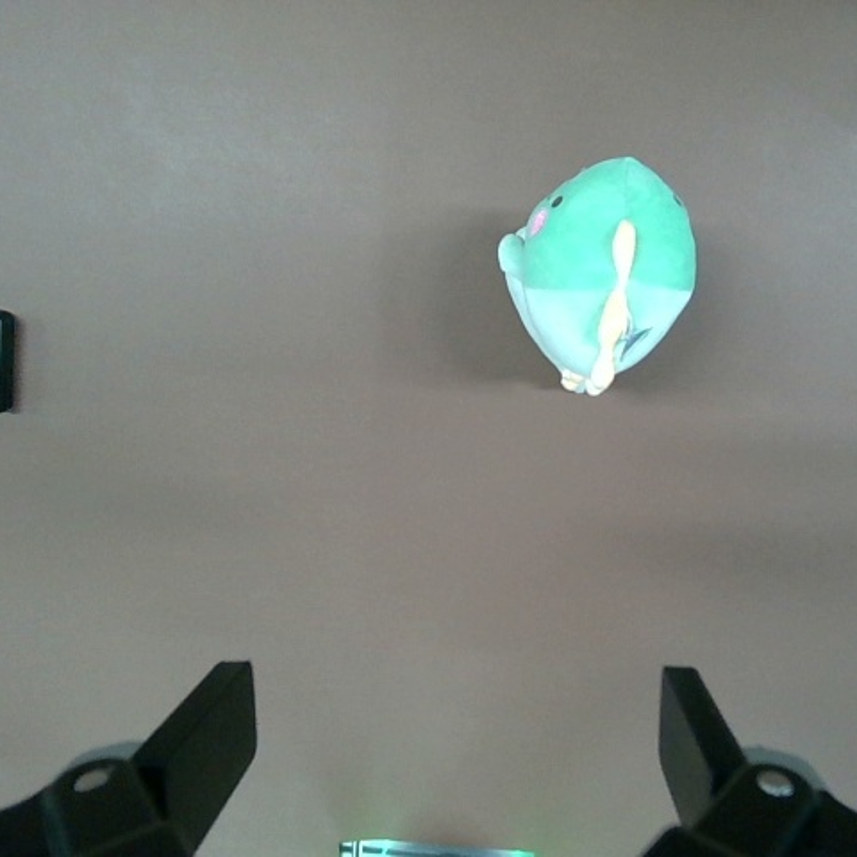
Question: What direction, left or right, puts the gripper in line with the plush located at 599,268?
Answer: right

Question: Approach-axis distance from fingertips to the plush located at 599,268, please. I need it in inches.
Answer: 9.1

